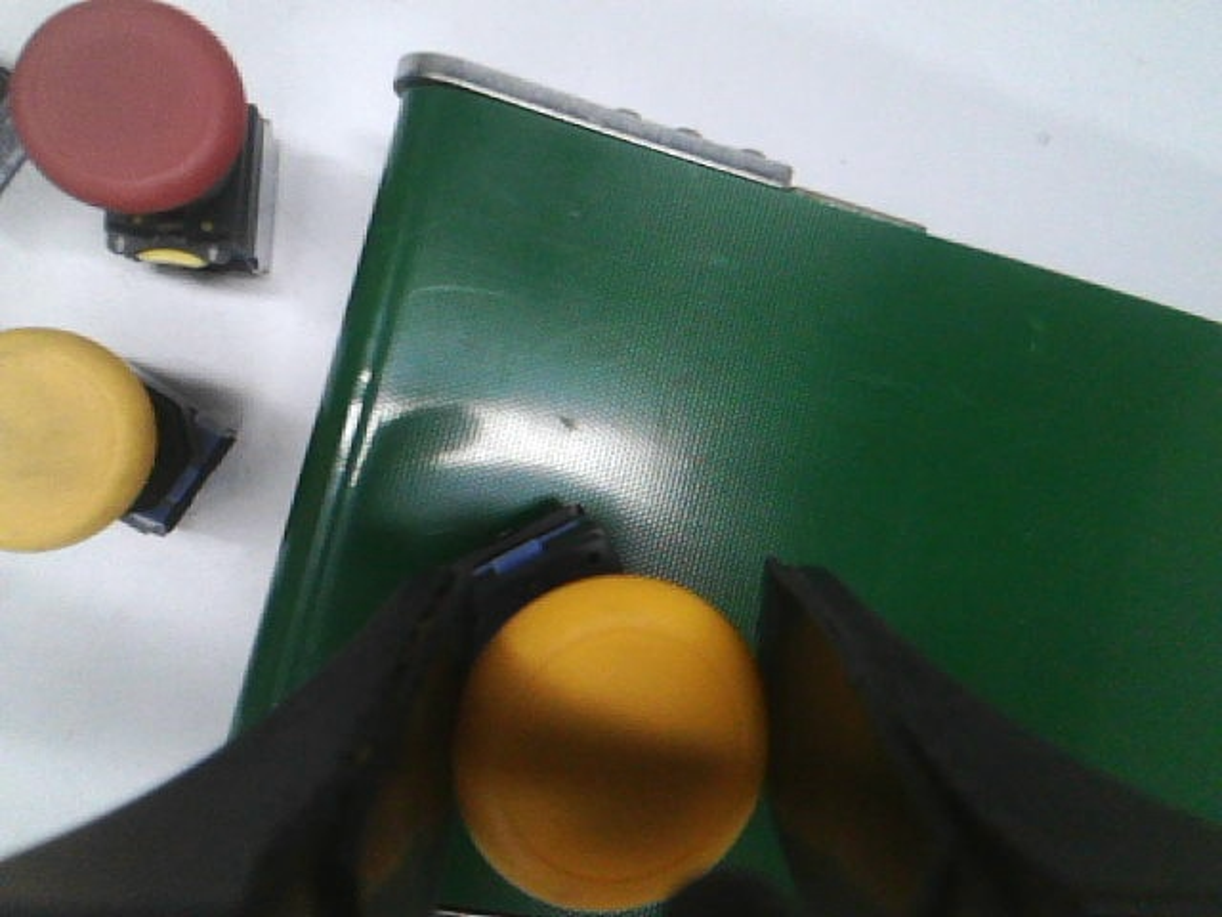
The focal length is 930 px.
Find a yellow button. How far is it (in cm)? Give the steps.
Position in the image: (79, 428)
Opposite edges: (78, 335), (78, 539)
Span in the image = 539 − 335 = 204 px
True span ≈ 3.5 cm
Depth = focal length × true span / span in the image = 930 × 3.5 / 204 = 16.0 cm
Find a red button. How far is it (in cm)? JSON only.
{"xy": [128, 100], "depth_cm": 16.3}
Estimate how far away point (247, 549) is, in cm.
23.3
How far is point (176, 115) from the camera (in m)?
0.16
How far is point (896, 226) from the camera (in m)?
0.20
